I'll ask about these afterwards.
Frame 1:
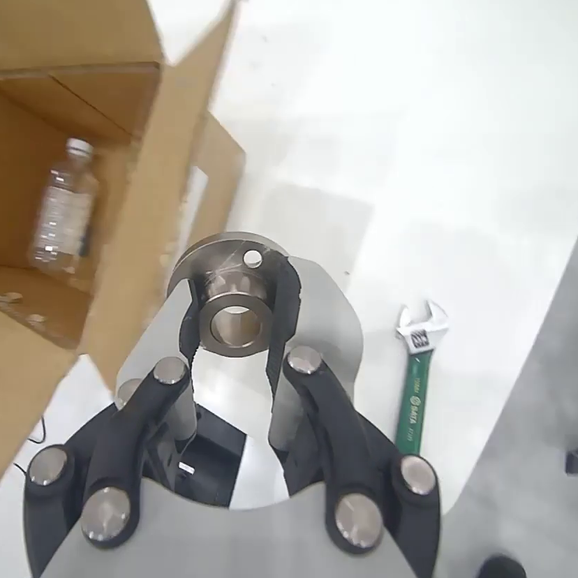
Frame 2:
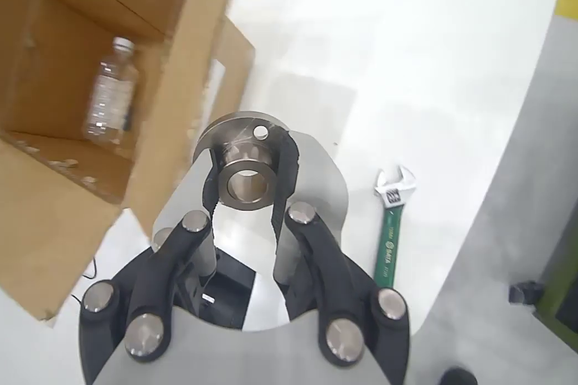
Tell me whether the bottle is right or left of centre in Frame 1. left
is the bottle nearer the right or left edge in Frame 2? left
